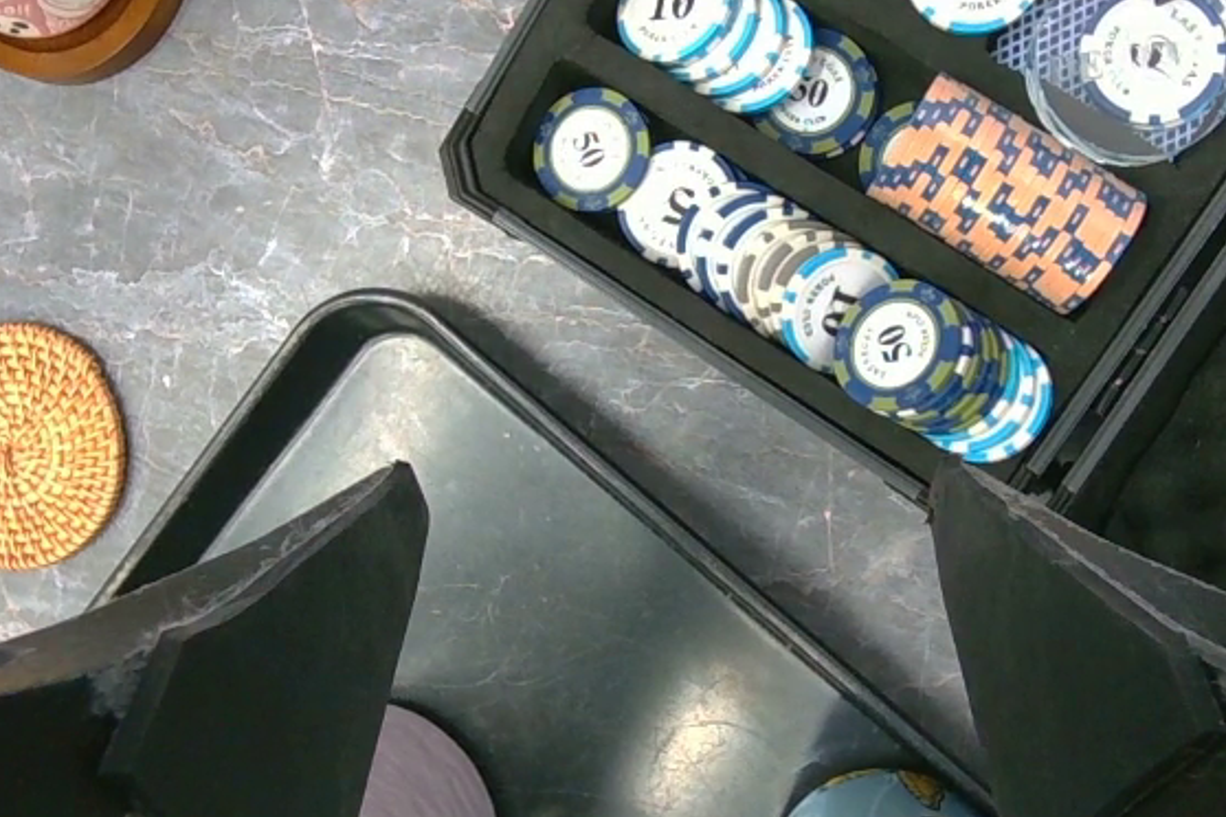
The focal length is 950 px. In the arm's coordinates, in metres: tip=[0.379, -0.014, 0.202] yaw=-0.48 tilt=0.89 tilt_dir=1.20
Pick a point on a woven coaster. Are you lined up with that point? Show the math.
Woven coaster: pixel (14, 418)
Spot straight below the gripper: (749, 421)
Gap right in the picture ≈ -0.293 m
Gap up in the picture ≈ -0.002 m
Picture right, in the arm's axes = (cos(yaw), sin(yaw)) = (cos(-0.48), sin(-0.48)) = (0.887, -0.462)
Picture up, in the arm's axes = (-sin(yaw), cos(yaw)) = (0.462, 0.887)
Move = gap right × picture right + gap up × picture up = -0.293 × (0.887, -0.462) + (-0.002) × (0.462, 0.887) = (-0.261, 0.134) m
New position = tip + move = (0.379, -0.014) + (-0.261, 0.134) = (0.118, 0.120) m
Length of the move = √((-0.261)² + 0.134²) = 0.293 m
Lined up (within 0.02 m)? 0.293 ≥ 0.02, so no
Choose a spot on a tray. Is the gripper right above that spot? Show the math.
Tray: pixel (647, 710)
Spot straight below the gripper: (749, 421)
Gap right in the picture ≈ -0.037 m
Gap up in the picture ≈ -0.107 m
Picture right, in the arm's axes = (cos(yaw), sin(yaw)) = (cos(-0.48), sin(-0.48)) = (0.887, -0.462)
Picture up, in the arm's axes = (-sin(yaw), cos(yaw)) = (0.462, 0.887)
Move = gap right × picture right + gap up × picture up = -0.037 × (0.887, -0.462) + (-0.107) × (0.462, 0.887) = (-0.082, -0.078) m
New position = tip + move = (0.379, -0.014) + (-0.082, -0.078) = (0.297, -0.092) m
Length of the move = √((-0.082)² + (-0.078)²) = 0.113 m
Lined up (within 0.02 m)? 0.113 ≥ 0.02, so no
